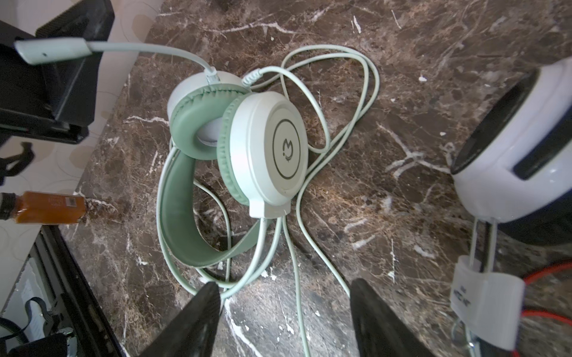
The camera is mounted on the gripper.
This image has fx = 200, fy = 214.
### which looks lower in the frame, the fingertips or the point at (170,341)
The point at (170,341)

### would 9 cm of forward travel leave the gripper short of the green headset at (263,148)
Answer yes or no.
No

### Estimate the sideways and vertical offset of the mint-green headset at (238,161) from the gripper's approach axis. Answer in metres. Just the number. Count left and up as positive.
0.031, 0.033

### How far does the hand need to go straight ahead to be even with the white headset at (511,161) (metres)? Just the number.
0.028

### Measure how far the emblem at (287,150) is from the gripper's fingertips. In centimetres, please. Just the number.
10.1

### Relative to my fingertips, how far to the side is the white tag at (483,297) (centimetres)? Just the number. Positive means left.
-10.5

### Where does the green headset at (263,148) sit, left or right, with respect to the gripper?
left

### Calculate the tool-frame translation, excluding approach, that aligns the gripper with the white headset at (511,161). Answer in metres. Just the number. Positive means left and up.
-0.112, 0.049

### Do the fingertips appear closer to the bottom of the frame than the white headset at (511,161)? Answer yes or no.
Yes

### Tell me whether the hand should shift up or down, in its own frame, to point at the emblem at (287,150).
up

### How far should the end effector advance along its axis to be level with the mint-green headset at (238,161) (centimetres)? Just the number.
6.9

